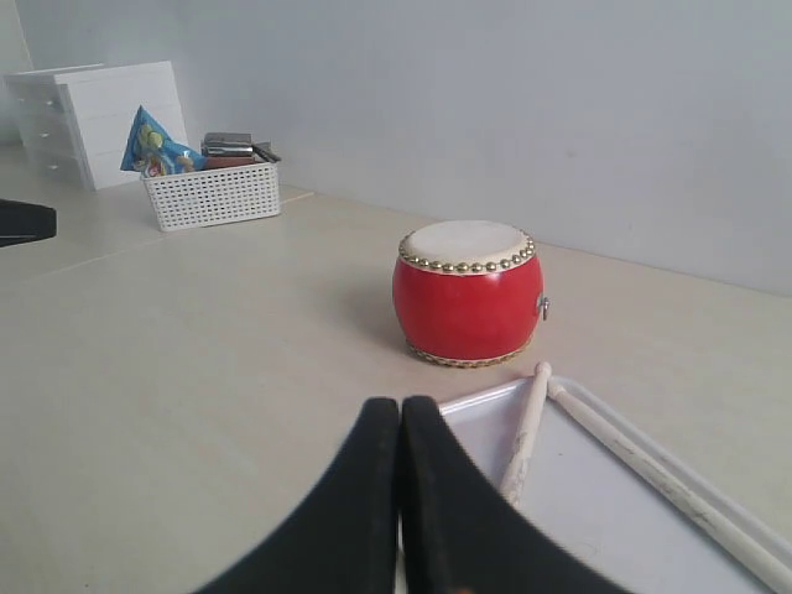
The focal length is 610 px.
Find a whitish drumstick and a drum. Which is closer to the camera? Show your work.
Whitish drumstick: pixel (757, 559), depth ≈ 33.9 cm
Drum: pixel (472, 302), depth ≈ 51.4 cm
Depths: 33.9 < 51.4
Answer: whitish drumstick
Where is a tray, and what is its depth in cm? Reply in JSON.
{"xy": [584, 498], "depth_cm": 39.5}
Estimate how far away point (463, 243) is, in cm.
54.9
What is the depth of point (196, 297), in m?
0.748
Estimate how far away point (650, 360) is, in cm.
54.2
